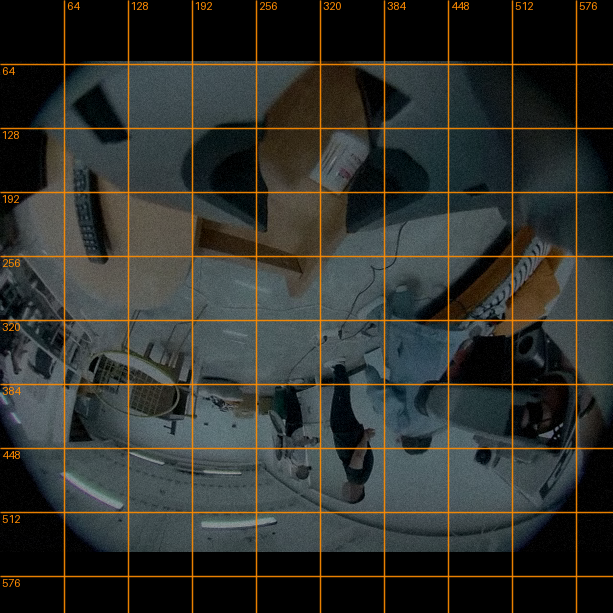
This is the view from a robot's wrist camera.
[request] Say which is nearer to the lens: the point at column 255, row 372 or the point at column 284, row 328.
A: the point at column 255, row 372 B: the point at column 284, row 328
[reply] B
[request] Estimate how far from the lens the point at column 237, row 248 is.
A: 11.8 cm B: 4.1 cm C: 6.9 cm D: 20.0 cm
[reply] D
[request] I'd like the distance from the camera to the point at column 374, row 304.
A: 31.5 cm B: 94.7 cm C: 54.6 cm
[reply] B
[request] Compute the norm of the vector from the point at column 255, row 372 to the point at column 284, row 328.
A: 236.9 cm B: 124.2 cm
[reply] B
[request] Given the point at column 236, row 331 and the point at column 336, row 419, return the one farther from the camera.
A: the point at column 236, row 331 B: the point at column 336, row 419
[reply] B
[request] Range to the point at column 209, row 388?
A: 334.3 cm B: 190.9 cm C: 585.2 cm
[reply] B
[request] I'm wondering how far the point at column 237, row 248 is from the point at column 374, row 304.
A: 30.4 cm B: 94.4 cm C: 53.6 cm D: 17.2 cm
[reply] B
